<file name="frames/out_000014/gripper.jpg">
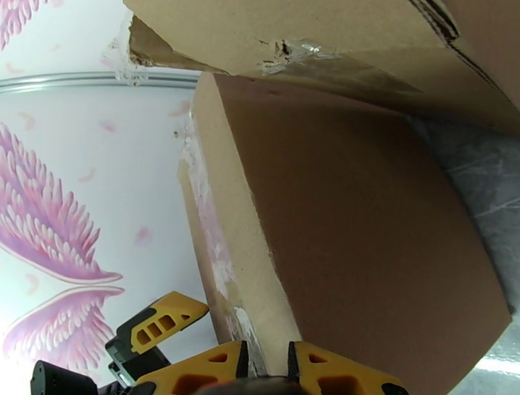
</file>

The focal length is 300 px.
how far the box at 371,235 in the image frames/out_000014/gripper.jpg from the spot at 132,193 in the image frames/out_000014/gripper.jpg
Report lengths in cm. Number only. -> 67.4
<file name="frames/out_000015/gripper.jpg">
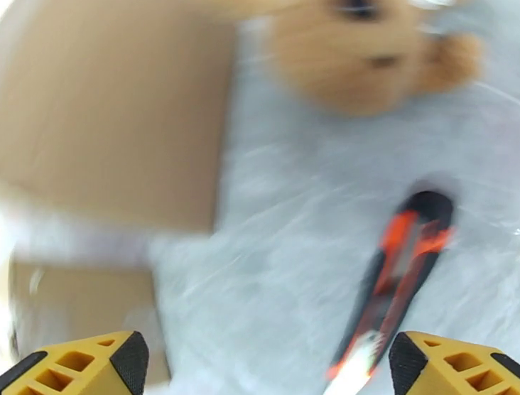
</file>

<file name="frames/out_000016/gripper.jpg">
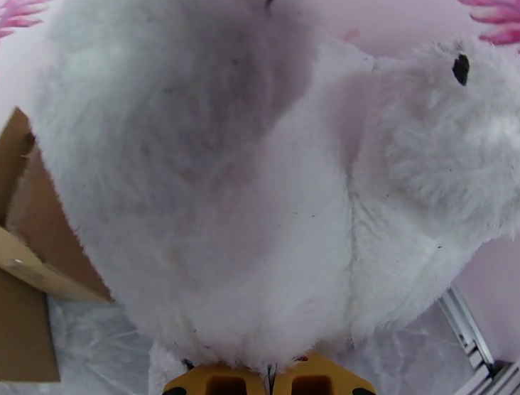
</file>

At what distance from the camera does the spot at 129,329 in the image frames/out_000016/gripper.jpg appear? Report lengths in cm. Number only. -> 36.4
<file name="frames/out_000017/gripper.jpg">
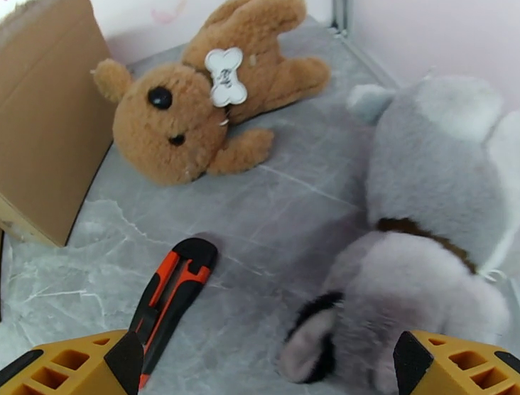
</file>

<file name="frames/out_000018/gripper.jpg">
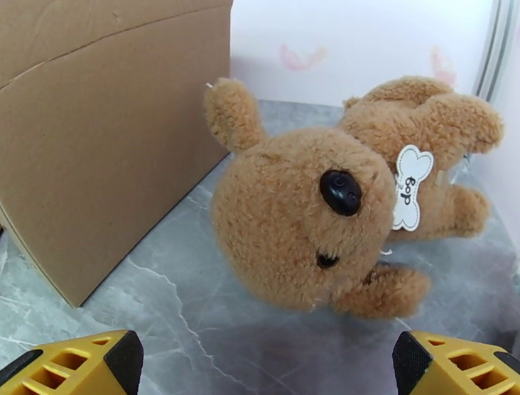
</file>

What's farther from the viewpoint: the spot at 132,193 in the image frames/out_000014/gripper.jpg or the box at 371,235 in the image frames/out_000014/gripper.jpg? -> spot at 132,193 in the image frames/out_000014/gripper.jpg
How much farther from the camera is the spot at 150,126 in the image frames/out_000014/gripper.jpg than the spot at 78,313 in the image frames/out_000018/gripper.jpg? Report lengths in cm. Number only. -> 54.4
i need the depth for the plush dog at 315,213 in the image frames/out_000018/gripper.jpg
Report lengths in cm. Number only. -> 13.4
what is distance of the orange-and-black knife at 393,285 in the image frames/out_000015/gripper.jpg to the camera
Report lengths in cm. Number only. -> 16.7
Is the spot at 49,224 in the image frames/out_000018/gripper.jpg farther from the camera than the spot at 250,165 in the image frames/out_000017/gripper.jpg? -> no
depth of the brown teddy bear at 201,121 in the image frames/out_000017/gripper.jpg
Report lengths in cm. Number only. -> 23.7
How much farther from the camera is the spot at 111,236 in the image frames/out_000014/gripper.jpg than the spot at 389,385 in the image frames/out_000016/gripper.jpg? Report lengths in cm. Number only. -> 37.4
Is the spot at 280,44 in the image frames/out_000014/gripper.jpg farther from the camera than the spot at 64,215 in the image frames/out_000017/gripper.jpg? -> no
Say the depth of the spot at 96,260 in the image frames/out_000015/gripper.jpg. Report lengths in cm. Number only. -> 37.6
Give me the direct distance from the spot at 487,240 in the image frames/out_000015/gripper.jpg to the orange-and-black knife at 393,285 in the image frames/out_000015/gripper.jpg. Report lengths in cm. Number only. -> 7.3
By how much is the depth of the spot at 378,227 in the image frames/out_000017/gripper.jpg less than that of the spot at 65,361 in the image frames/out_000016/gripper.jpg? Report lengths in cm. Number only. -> 14.7
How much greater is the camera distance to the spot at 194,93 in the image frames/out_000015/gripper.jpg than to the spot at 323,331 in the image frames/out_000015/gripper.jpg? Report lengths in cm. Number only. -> 3.7
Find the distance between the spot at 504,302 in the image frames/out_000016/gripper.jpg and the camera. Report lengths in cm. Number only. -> 28.1
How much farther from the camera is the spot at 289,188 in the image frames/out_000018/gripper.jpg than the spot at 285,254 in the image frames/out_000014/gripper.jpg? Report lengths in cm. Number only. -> 2.8
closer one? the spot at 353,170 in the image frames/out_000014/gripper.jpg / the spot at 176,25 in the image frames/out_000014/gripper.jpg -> spot at 176,25 in the image frames/out_000014/gripper.jpg
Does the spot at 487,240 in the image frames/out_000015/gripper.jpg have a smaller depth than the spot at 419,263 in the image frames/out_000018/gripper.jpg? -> yes
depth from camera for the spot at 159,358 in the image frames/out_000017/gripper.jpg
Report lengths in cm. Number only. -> 20.3
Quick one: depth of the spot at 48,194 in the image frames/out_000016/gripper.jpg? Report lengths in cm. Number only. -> 28.1
